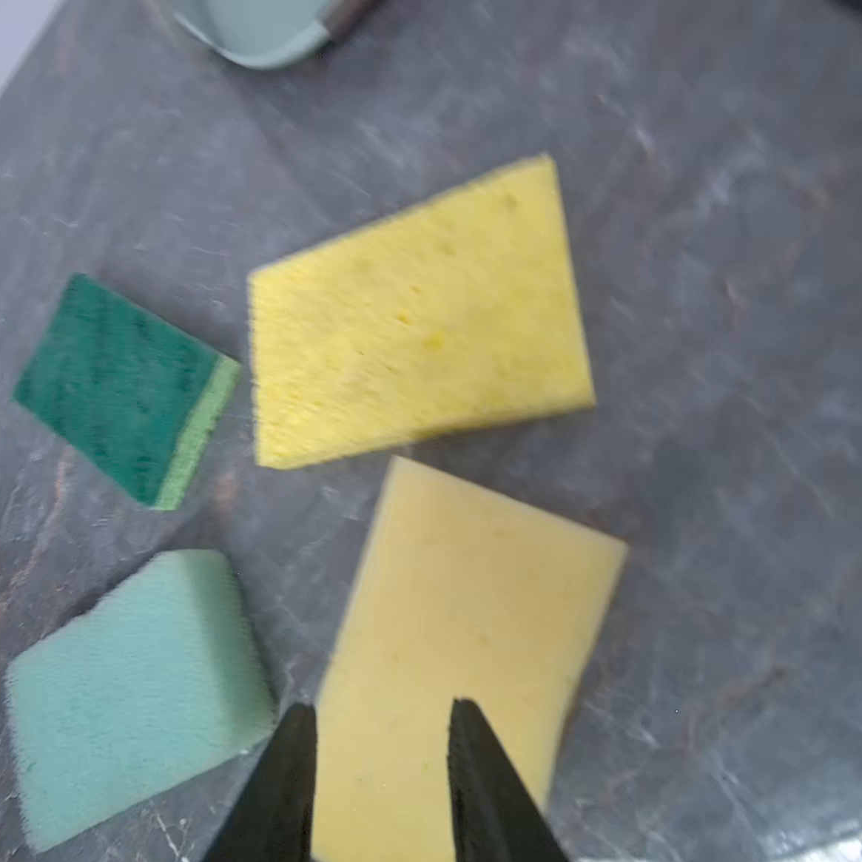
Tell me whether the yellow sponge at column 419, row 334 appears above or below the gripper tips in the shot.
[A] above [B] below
A
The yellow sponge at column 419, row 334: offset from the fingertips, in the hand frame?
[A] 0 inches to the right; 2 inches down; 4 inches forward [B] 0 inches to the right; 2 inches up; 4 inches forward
B
